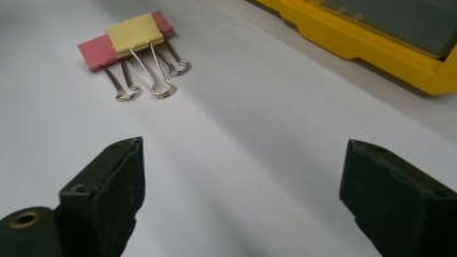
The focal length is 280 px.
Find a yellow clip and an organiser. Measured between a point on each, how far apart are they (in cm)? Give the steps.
Yellow clip: at (132, 32), depth ≈ 23.7 cm
Organiser: at (406, 23), depth ≈ 19.5 cm
Difference across the image ≈ 20.4 cm
Depth difference = 23.7 − 19.5 = 4.2 cm
Distance = √(difference across the image² + depth difference²) = √(20.4² + 4.2²) = 20.8 cm
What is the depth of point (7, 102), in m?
0.245
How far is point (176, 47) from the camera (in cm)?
26.7
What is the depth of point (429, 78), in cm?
18.9
